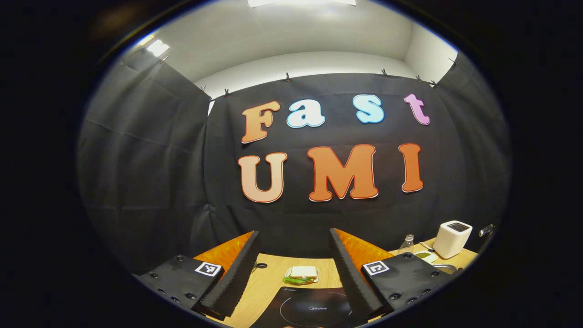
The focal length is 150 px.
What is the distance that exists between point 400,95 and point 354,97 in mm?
329

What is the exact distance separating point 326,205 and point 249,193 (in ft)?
1.282

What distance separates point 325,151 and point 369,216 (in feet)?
1.342

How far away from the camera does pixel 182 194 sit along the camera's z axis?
24.39 inches

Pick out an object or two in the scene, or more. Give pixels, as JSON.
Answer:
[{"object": "cooktop", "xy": [314, 310]}]

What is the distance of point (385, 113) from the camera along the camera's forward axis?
0.600 m

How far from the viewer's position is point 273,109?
763 millimetres

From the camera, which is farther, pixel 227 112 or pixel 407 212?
pixel 227 112

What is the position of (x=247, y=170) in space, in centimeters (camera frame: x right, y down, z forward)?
(-23.0, 2.7, 73.8)

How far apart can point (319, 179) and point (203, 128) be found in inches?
33.67

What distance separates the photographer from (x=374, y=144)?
59.6 centimetres

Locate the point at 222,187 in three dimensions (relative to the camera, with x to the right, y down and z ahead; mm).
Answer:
(-391, 140, 766)

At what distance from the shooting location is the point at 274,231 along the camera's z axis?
67.1cm

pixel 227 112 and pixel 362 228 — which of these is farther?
pixel 227 112

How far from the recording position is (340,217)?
23.92 inches

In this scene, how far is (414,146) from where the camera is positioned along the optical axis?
535mm

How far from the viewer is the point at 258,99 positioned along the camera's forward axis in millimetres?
808
